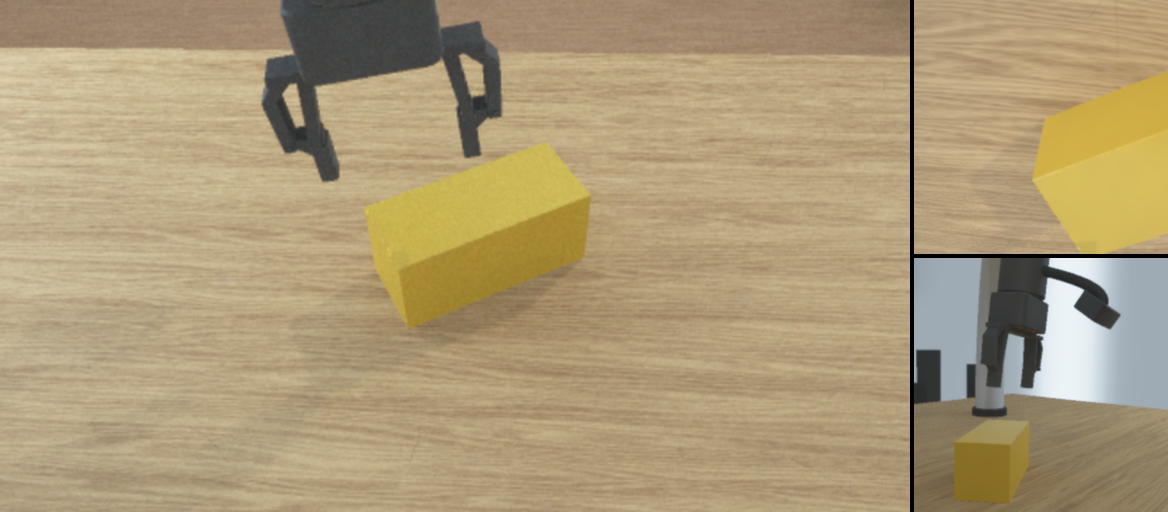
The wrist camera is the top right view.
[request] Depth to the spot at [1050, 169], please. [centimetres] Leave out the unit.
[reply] 16.6
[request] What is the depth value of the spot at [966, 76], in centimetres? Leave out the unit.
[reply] 21.4
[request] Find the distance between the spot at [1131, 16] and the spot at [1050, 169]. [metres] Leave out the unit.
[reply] 0.093
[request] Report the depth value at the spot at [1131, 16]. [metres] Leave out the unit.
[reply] 0.186
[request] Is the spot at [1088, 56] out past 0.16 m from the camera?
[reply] Yes
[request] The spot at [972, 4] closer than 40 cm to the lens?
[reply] Yes
